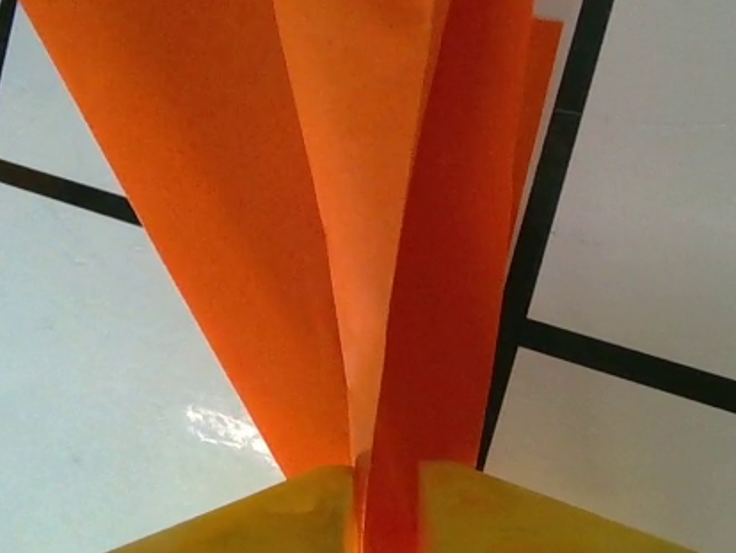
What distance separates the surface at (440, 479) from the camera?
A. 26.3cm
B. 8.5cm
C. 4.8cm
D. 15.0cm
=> B
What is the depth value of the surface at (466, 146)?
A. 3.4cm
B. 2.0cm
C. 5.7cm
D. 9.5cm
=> D
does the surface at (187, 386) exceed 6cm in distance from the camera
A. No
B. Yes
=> B
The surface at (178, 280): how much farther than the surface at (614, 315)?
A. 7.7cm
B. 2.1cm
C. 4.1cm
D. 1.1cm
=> B
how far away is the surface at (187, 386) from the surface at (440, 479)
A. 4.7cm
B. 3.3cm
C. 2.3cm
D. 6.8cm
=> A
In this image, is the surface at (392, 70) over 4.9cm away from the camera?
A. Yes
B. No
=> A
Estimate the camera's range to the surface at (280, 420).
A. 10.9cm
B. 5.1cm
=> A
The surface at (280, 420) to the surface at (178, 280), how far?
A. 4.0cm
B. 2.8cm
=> B
